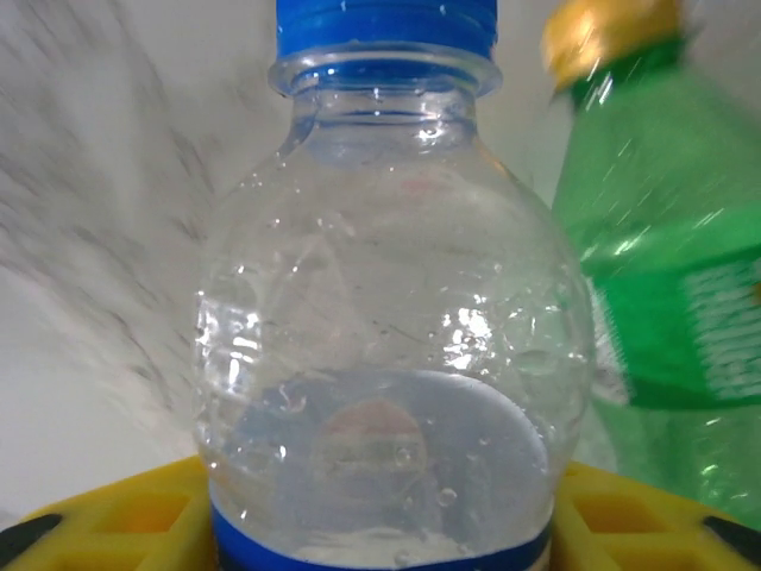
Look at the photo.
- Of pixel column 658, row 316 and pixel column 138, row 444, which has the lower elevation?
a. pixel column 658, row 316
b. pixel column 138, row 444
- b.
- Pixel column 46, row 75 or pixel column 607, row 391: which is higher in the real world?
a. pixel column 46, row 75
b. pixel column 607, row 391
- b.
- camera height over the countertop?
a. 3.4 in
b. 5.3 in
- b.
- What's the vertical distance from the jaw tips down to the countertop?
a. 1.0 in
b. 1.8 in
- b.
